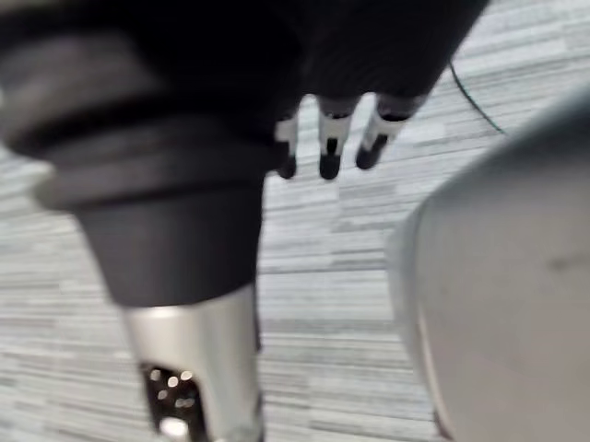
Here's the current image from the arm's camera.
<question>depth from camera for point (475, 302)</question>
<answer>Approx. 11.3 centimeters</answer>
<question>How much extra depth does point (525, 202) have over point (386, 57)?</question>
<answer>Approx. 3.9 centimeters</answer>
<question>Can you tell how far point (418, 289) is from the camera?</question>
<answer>Approx. 14.2 centimeters</answer>
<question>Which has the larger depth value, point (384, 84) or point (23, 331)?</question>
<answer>Point (23, 331)</answer>
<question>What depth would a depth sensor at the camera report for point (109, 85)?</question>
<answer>Approx. 3.9 centimeters</answer>
